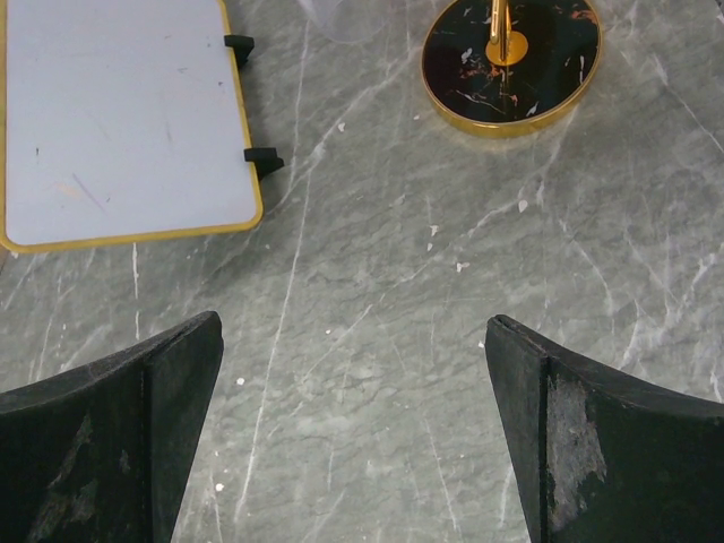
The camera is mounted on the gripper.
Given the gripper's current pointing direction, how far ahead of the fingertips is the white board @ 127,132?
27.8 cm forward.
Is the white board @ 127,132 right of the gripper or left of it?
I'm going with left.
